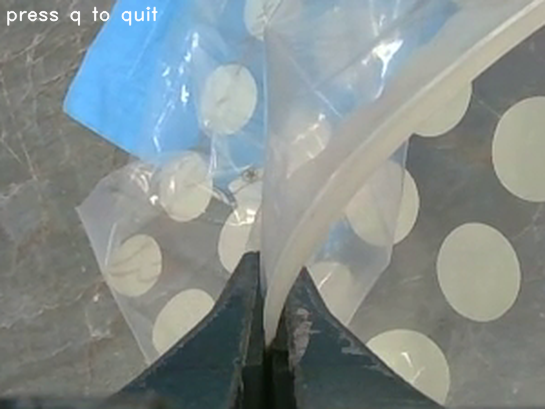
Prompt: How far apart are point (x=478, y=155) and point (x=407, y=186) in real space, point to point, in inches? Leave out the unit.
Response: 1.2

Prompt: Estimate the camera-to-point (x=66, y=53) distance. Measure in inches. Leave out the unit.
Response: 13.2

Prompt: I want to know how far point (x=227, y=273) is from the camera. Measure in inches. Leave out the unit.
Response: 11.6

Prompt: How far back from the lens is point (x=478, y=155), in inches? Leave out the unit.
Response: 10.7

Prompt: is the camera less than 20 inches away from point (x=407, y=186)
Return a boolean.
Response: True

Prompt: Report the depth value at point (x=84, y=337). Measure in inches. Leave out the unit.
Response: 12.5

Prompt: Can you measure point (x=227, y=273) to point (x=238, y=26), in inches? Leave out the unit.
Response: 4.1

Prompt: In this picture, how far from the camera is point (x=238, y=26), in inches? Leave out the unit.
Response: 11.8

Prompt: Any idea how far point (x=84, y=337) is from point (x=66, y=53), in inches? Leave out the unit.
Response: 5.2

